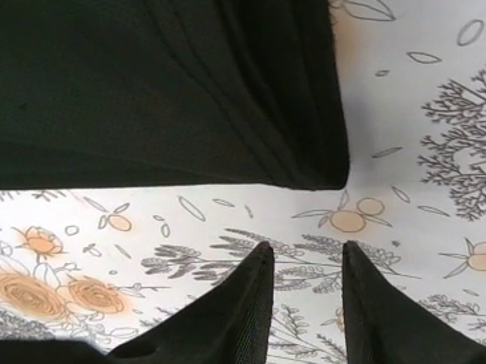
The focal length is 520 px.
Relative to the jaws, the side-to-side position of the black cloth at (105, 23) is five centimetres left.
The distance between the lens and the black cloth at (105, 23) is twelve centimetres.
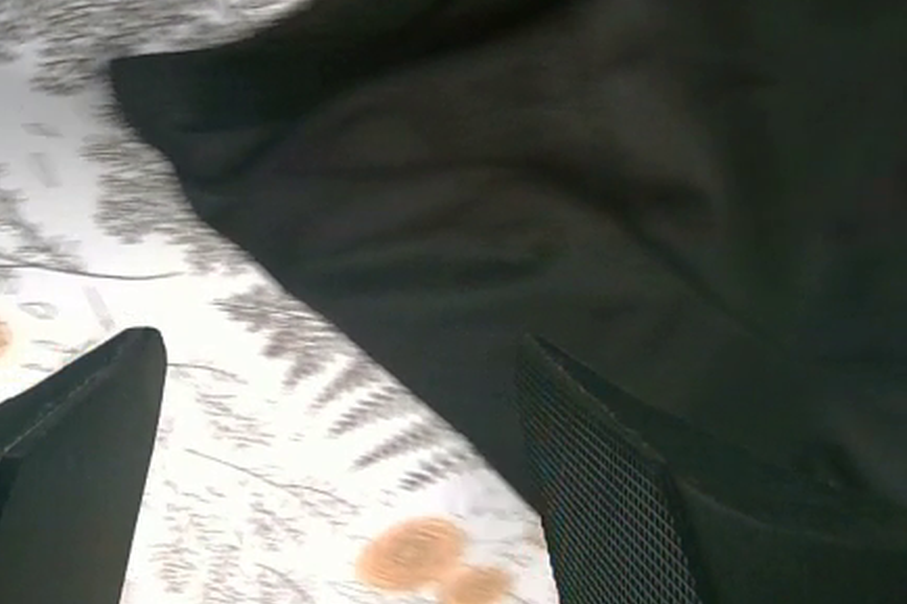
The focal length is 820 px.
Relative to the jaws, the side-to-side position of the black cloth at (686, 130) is nine centimetres right.
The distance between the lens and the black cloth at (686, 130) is twenty-one centimetres.
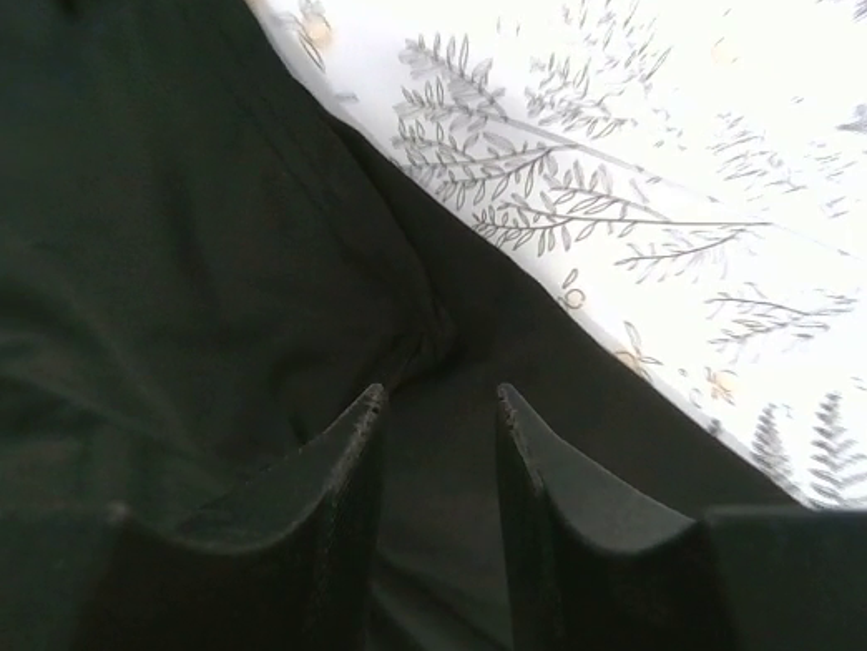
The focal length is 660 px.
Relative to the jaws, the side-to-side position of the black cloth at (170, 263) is nine centimetres left.
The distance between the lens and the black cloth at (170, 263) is twenty centimetres.
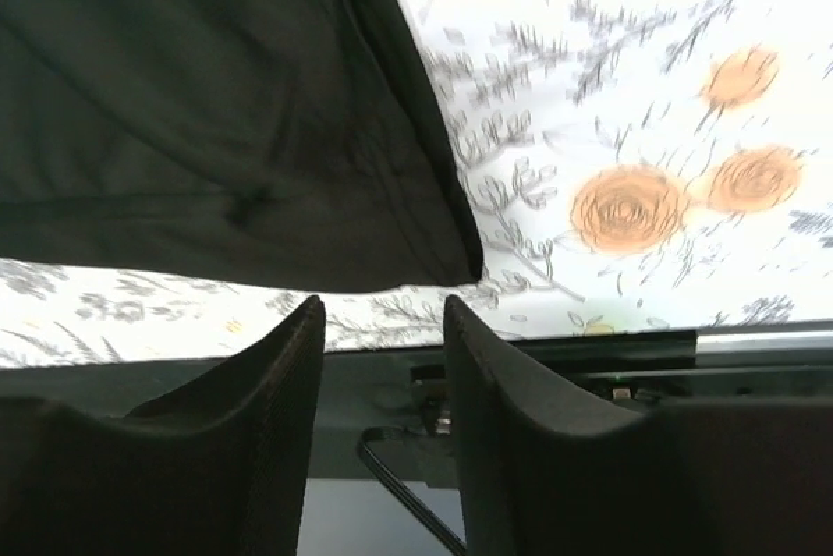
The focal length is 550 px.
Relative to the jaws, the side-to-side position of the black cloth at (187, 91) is seven centimetres left.
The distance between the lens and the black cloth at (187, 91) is nineteen centimetres.
